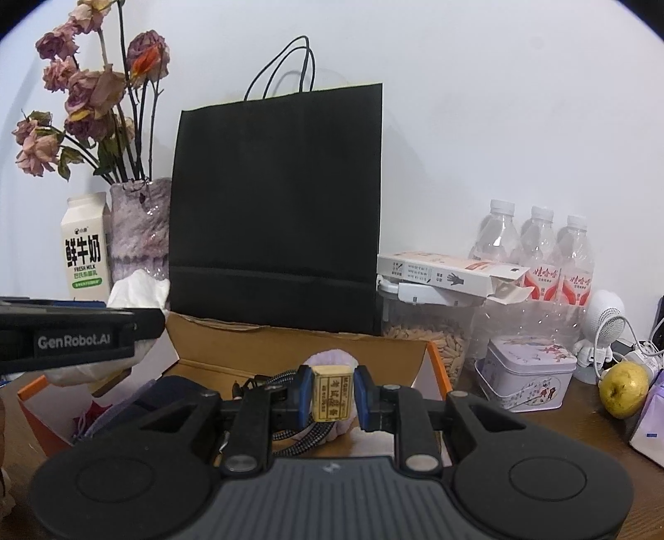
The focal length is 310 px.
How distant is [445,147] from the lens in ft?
1.159

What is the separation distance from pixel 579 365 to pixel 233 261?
498 millimetres

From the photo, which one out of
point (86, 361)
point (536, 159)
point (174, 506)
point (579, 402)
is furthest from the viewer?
point (536, 159)

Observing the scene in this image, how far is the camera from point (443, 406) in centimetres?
8.9

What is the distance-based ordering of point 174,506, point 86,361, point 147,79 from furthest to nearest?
point 147,79, point 86,361, point 174,506

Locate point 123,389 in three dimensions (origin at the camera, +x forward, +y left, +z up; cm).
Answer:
(26.0, 22.0, -9.4)

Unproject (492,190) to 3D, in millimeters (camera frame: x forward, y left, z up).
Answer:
(356, -214, 147)

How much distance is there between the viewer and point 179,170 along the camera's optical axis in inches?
12.34

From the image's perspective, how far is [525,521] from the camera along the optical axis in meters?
0.034

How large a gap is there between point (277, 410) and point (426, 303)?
0.776ft

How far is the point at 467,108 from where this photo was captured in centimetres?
32.9

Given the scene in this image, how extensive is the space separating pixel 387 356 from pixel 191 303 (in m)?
0.238

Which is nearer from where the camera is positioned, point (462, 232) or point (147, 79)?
point (147, 79)

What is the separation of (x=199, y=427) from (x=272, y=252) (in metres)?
0.264

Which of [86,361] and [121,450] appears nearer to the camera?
[121,450]

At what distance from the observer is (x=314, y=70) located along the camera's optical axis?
13.77 inches

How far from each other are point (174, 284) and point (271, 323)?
139mm

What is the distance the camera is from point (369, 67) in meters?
0.336

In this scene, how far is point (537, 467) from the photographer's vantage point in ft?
0.152

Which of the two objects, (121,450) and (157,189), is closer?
(121,450)

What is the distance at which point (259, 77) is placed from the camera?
36.4 cm

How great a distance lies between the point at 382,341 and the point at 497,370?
0.135m

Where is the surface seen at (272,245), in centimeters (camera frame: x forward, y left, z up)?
(31.5, 6.2, 5.6)
